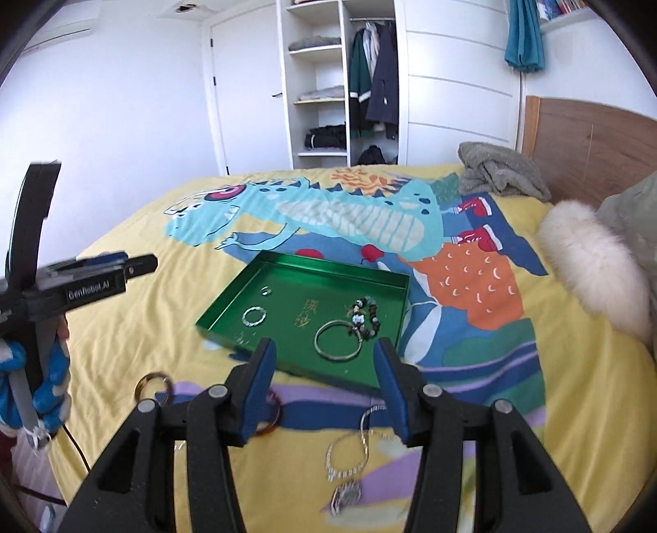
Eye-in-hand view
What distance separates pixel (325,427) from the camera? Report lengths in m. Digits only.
0.263
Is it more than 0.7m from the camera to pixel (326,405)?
No.
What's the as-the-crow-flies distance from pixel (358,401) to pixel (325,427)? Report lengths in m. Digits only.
0.053
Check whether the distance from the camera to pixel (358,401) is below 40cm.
Yes.
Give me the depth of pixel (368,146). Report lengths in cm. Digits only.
162.5
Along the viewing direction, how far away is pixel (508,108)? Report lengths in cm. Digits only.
89.9
